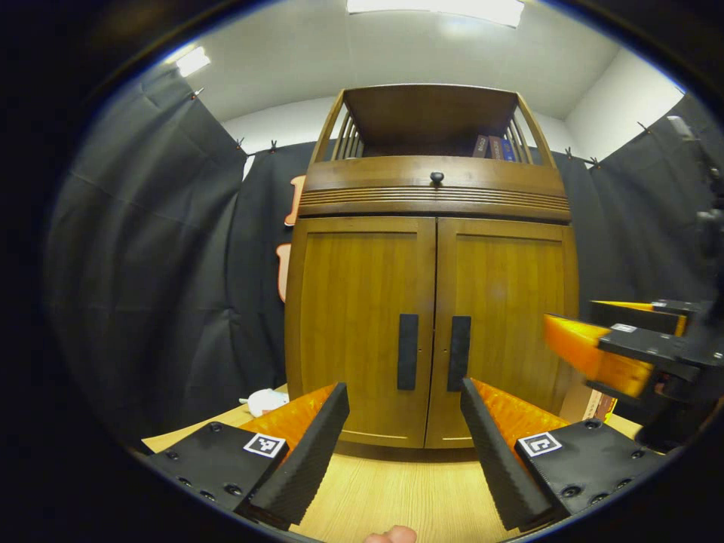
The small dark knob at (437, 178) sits 419 mm from the camera.
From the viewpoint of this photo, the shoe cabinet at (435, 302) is 402 mm away.
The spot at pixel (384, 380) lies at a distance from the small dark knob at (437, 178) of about 448 mm.
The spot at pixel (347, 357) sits 425 mm from the camera.
